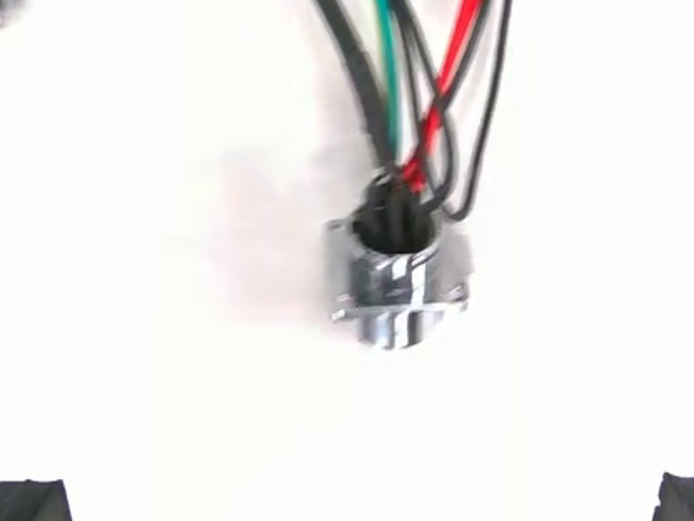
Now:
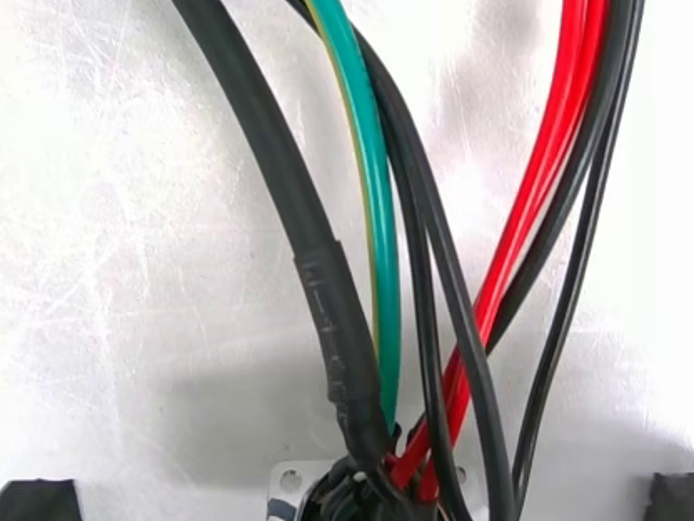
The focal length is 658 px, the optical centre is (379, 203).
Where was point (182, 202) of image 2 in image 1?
[263, 85]
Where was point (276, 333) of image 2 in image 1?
[322, 167]
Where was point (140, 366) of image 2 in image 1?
[235, 197]
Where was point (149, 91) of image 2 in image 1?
[243, 16]
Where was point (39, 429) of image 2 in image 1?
[165, 247]
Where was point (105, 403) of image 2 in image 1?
[211, 224]
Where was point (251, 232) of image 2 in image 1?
[306, 102]
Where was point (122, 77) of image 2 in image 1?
[227, 8]
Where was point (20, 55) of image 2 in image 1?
out of view
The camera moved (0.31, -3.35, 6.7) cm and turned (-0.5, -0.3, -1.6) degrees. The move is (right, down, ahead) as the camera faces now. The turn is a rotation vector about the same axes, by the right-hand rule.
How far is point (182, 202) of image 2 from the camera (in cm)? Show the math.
Same point in image 1: (263, 85)
Lens distortion: small
Corrected for the turn = (263, 85) rotated by (0.5, 0.3, 1.6) degrees = (270, 76)
Parallax in y = 76 - 202 = -126 px
Pixels from centre = 76 - 203 = -127 px
Depth = (focal length * move down - pixels from centre * move ahead) / parallax = (658 * (-3.35) - (-127) * 6.7) / (-126) = (-2204.3 - (-850.9)) / (-126) = -1353.4 / (-126) = 10.7 cm
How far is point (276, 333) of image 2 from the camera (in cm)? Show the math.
Same point in image 1: (322, 167)
Lens distortion: small
Corrected for the turn = (322, 167) rotated by (0.5, 0.3, 1.6) degrees = (327, 160)
Parallax in y = 160 - 333 = -173 px
Pixels from centre = 160 - 203 = -43 px
Depth = (focal length * move down - pixels from centre * move ahead) / parallax = (658 * (-3.35) - (-43) * 6.7) / (-173) = (-2204.3 - (-288.1)) / (-173) = -1916.2 / (-173) = 11.1 cm
